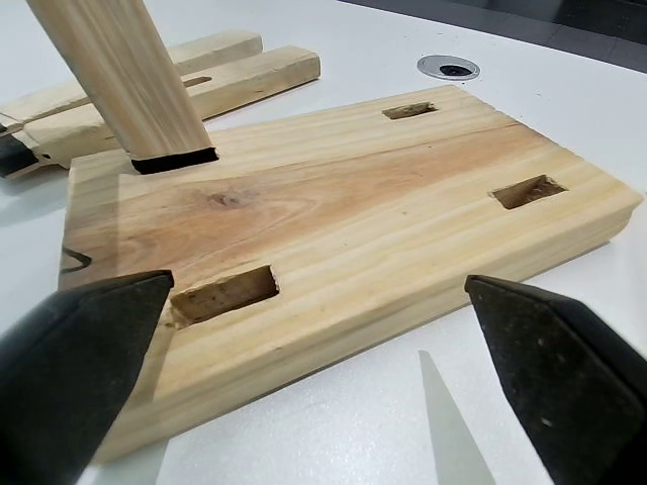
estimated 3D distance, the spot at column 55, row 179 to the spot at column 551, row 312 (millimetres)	277
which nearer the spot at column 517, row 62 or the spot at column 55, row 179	spot at column 55, row 179
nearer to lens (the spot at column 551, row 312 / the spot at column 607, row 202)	spot at column 551, row 312
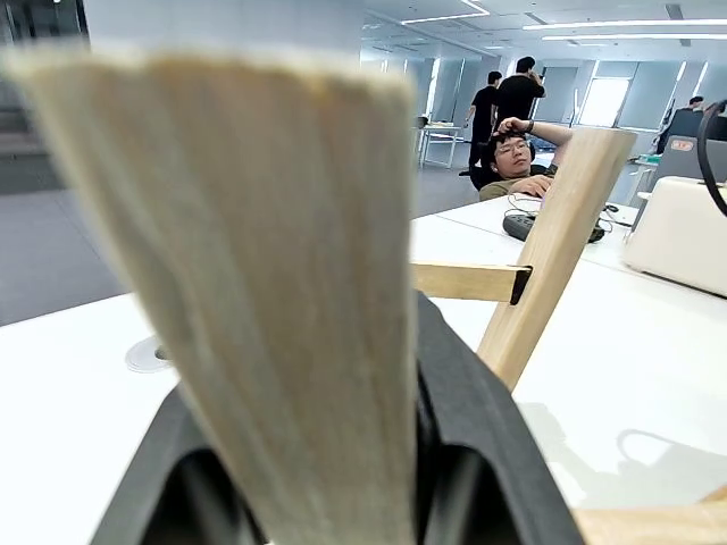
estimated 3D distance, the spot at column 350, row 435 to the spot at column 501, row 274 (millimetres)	160
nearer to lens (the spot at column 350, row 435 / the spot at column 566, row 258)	spot at column 350, row 435
